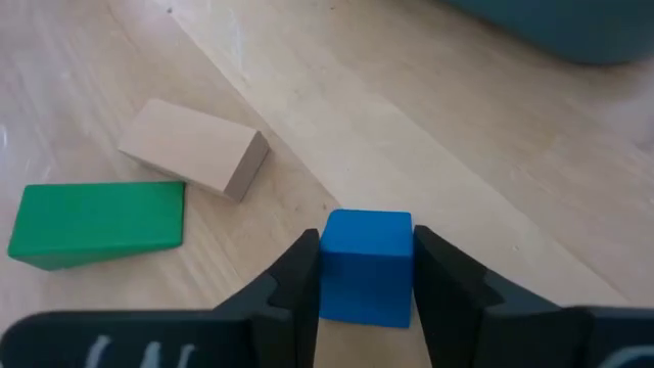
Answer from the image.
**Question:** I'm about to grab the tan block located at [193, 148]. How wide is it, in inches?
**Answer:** 1.2 in

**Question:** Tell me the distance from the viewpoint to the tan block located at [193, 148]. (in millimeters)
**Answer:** 137 mm

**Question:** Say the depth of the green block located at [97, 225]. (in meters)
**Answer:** 0.129 m

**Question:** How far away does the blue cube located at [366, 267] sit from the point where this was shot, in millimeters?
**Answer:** 100 mm

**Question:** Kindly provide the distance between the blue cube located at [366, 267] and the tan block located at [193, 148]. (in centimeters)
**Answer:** 8.6 cm

